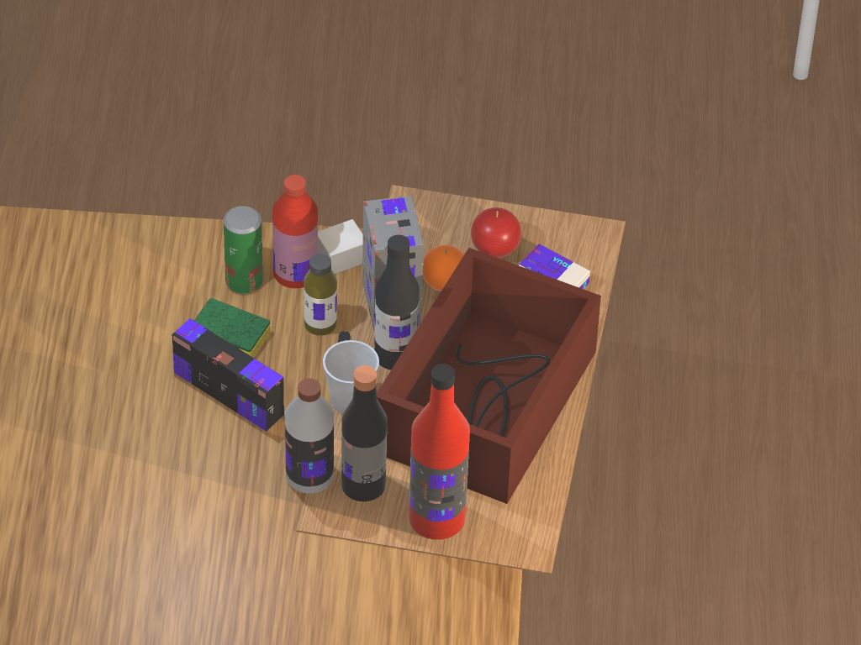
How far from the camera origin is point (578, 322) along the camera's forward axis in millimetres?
4601

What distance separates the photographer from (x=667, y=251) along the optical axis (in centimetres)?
598.6

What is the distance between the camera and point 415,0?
6.392 metres

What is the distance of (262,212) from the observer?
19.762 ft

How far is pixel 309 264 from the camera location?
465.3 centimetres

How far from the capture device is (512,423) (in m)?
4.632

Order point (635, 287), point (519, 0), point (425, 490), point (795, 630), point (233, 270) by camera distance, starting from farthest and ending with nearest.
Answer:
1. point (519, 0)
2. point (635, 287)
3. point (795, 630)
4. point (233, 270)
5. point (425, 490)

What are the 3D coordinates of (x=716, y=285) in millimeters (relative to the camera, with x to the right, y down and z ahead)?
(503, -66, 5937)

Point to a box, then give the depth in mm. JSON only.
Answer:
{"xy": [228, 374], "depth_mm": 4591}

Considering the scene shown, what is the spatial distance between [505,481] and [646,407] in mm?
1269

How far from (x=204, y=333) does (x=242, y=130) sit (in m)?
1.577

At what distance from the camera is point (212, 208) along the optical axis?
19.774 ft

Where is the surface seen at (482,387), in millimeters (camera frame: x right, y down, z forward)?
(72, 90, 4673)

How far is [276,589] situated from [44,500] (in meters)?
0.345

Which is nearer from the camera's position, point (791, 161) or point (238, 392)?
point (238, 392)

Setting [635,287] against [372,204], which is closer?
[372,204]

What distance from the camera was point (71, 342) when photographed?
4.717 meters

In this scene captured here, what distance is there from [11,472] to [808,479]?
5.328 feet

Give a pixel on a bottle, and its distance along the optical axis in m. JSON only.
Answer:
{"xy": [395, 304], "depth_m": 4.589}
